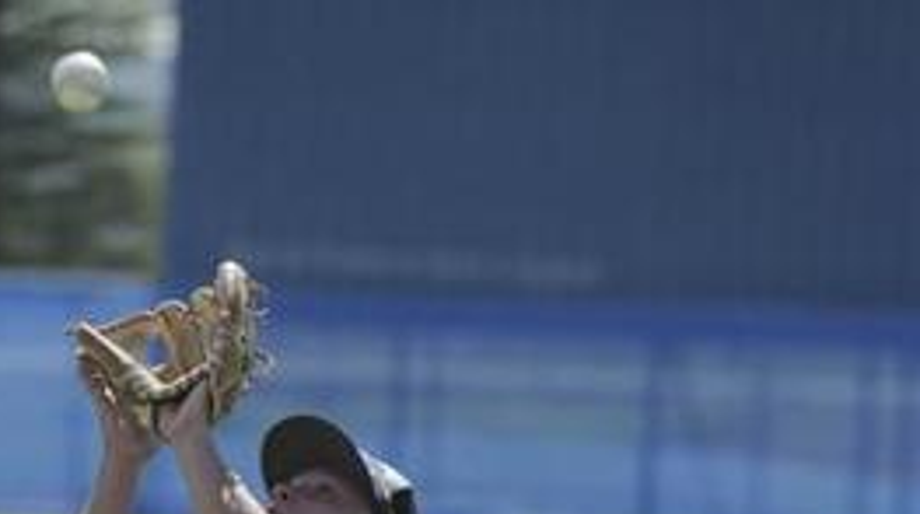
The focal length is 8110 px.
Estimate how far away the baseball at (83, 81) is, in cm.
1937.5
